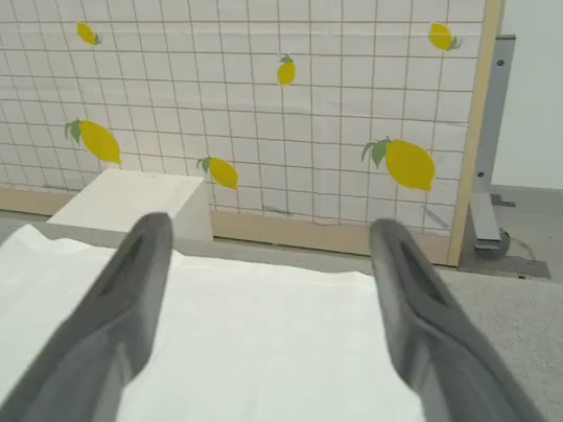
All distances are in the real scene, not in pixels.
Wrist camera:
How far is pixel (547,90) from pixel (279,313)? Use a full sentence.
The segment joining pixel (547,90) and pixel (279,313) has a length of 79.3 cm.
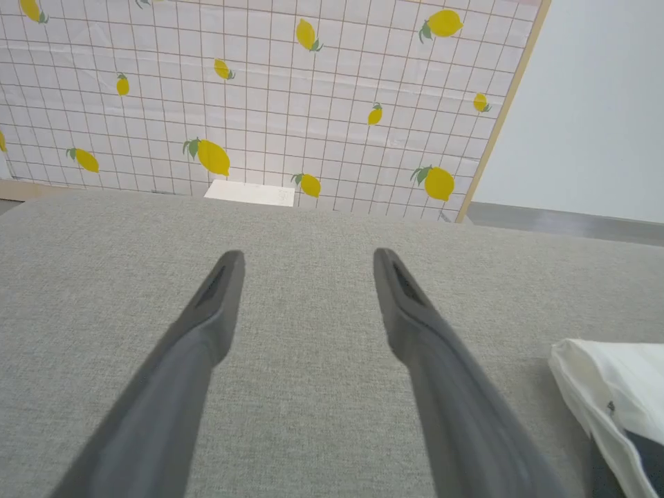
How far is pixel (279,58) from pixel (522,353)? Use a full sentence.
The segment joining pixel (279,58) and pixel (522,353) has a length of 73.3 cm.
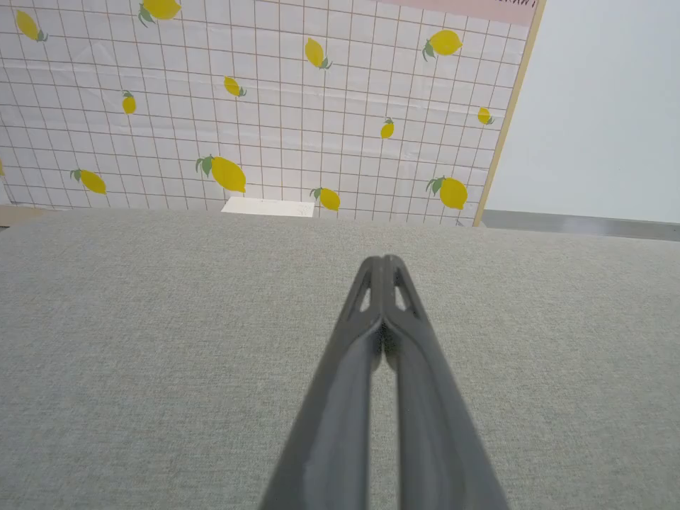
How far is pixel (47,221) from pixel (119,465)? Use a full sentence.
The segment joining pixel (47,221) and pixel (119,465) has a length of 33.5 cm.
